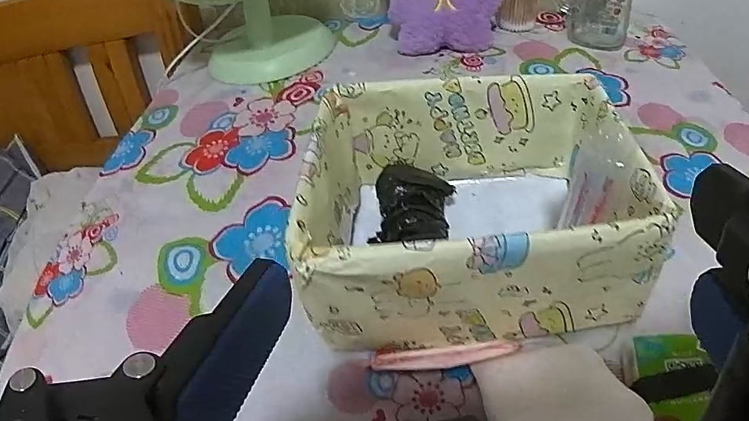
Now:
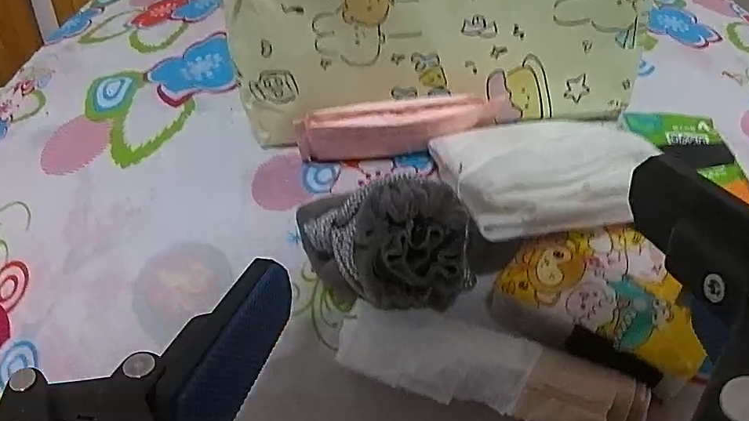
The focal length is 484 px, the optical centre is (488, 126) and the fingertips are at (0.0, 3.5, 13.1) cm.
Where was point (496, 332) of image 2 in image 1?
out of view
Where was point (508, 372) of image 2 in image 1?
out of view
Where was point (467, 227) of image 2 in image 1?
out of view
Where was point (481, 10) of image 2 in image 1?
[515, 282]
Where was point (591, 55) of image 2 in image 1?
[610, 292]
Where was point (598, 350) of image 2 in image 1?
out of view
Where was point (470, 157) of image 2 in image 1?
out of view
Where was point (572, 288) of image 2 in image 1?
out of view
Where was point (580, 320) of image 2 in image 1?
out of view
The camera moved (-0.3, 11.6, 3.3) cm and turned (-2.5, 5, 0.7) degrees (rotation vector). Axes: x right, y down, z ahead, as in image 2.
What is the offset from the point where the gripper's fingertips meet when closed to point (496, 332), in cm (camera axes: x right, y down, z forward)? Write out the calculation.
In image 1: out of view, so can't triangulate
Depth: about 14.1 cm
Right of the camera: about 0.3 cm
Down from the camera: about 6.4 cm
From the fingertips = (right, down, depth) - fingertips = (0.3, 6.4, 14.1) - (0.0, 3.5, 13.1) = (0.3, 2.9, 1.0) cm
Would the fingertips close on that exact spot? no
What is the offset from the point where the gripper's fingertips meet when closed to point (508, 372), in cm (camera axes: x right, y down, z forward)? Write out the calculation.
In image 1: out of view, so can't triangulate
Depth: about 12.5 cm
Right of the camera: about 0.6 cm
Down from the camera: about 7.0 cm
From the fingertips = (right, down, depth) - fingertips = (0.6, 7.0, 12.5) - (0.0, 3.5, 13.1) = (0.6, 3.5, -0.6) cm
Would the fingertips close on that exact spot? no
